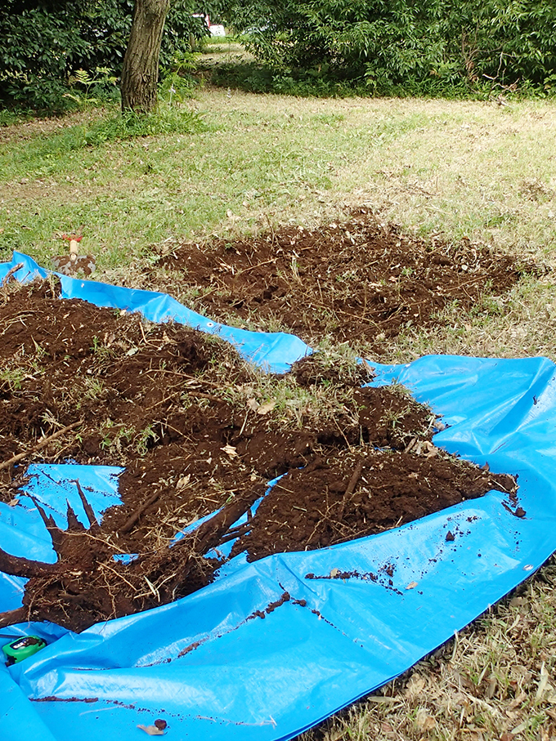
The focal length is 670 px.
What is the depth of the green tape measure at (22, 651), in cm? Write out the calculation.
Edge pixels: (6, 664), (47, 643)
Physical size ≈ 13.2 cm
Size in pixels = √((47 - 6)² + (664 - 643)²) = 46 px
Distance from the camera = focal length × physical size / size in pixels = 670 × 13.2 / 46 = 192.3 cm
